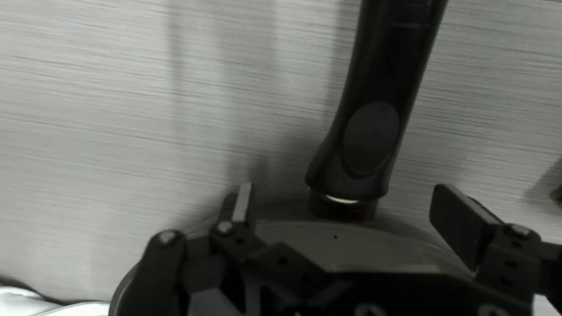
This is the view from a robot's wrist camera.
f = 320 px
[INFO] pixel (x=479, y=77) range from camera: 17.7 centimetres
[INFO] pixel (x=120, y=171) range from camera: 23.7 centimetres
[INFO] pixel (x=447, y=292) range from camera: 8.9 centimetres
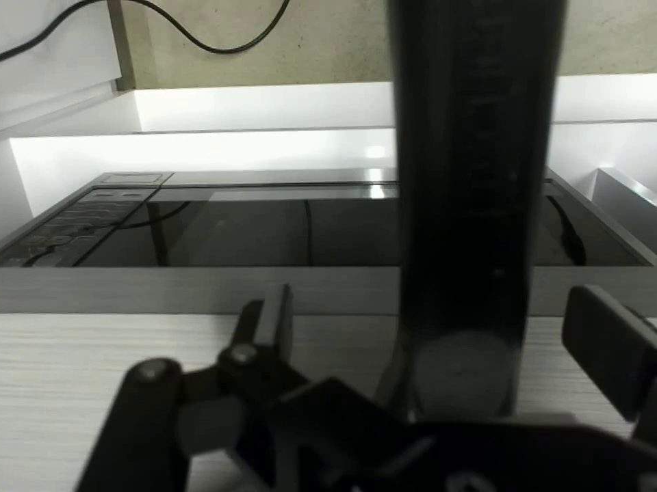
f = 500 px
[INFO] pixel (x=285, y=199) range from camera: 50.6 centimetres
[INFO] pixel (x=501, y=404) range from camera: 10.7 centimetres
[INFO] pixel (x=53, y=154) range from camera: 62.2 centimetres
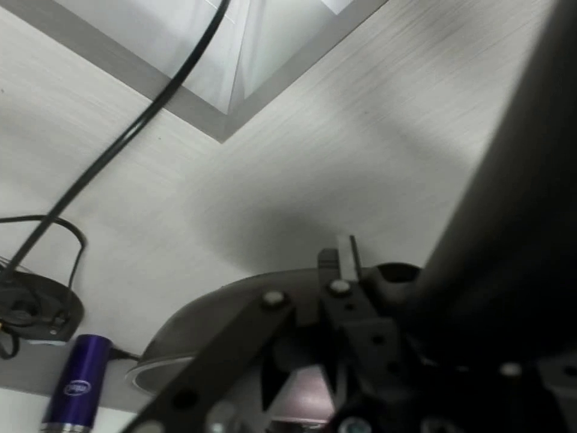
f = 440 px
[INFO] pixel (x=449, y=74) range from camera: 32.9 centimetres
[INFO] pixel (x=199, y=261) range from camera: 58.9 centimetres
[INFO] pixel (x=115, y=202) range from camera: 49.6 centimetres
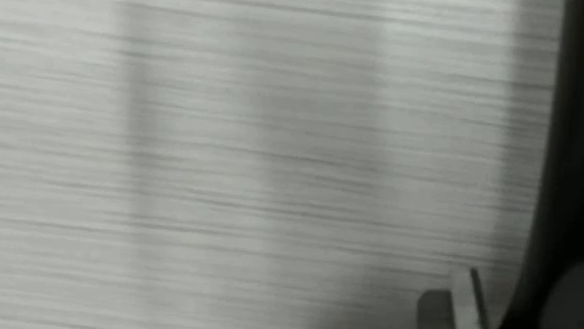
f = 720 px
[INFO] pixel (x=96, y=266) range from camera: 21.9 centimetres
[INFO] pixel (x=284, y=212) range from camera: 20.0 centimetres
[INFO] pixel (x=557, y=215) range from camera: 12.0 centimetres
